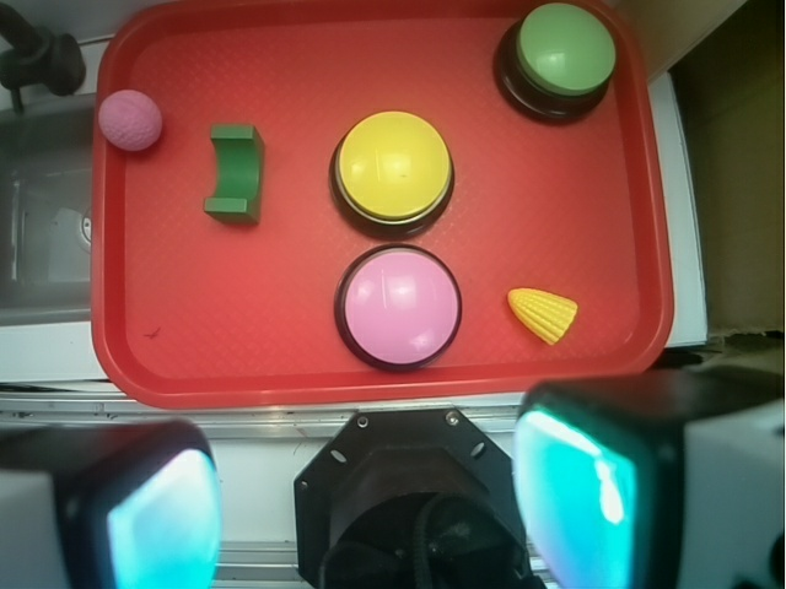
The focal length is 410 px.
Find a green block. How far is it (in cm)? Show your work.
Position in the image: (236, 201)
Edges: (231, 223), (238, 125)
Span in pixels = sqrt((238 - 231)^2 + (223 - 125)^2) = 98 px
Physical span: about 6.9 cm
Distance = focal length * physical span / span in pixels = 410 * 6.9 / 98 = 28.9 cm
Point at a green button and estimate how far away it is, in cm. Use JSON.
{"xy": [566, 46], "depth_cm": 28.0}
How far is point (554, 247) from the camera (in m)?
0.307
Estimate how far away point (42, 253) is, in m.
0.306
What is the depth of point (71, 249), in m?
0.306
